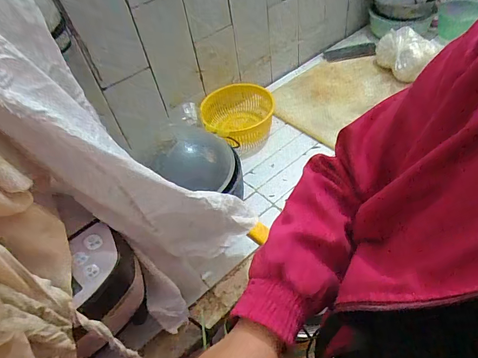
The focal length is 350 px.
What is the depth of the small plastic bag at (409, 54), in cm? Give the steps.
Edge pixels: (434, 39), (397, 80)
True span ≈ 16.9 cm
Span in the image = √((434 − 397)² + (80 − 39)²) = 55 px
Distance = focal length × true span ÷ span in the image = 350 × 16.9 ÷ 55 = 107.5 cm
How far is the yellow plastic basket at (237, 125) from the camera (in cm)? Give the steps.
Edge pixels: (199, 112), (274, 112)
True span ≈ 21.1 cm
Span in the image = 274 − 199 = 75 px
Distance = focal length × true span ÷ span in the image = 350 × 21.1 ÷ 75 = 98.5 cm
